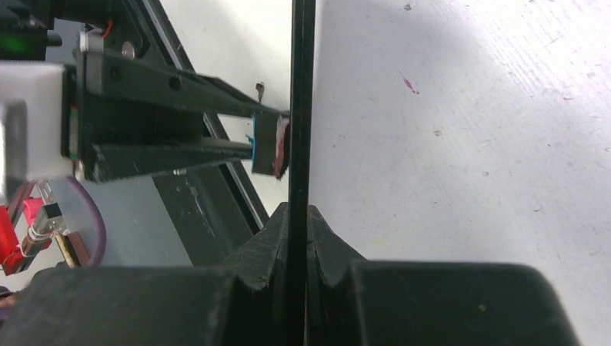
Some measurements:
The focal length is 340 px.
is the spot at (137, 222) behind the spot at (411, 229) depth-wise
Yes

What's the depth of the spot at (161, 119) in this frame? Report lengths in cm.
21.9 centimetres

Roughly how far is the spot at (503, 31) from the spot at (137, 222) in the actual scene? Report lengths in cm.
52.8 centimetres

